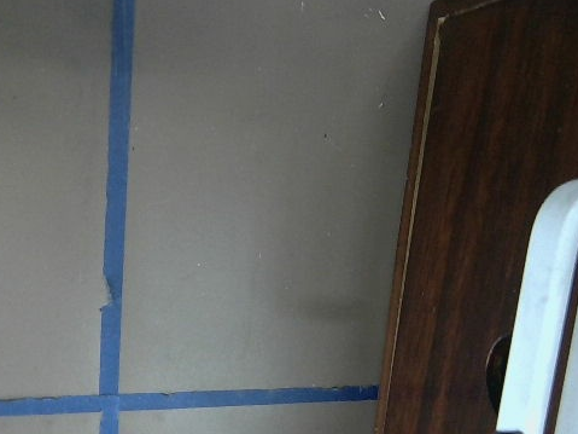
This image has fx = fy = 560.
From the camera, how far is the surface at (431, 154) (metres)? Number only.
0.304

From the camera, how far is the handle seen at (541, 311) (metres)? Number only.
0.167

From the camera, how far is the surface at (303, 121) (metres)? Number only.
0.306

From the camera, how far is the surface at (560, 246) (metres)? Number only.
0.162

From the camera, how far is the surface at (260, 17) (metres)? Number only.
0.291

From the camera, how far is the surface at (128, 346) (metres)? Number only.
0.297

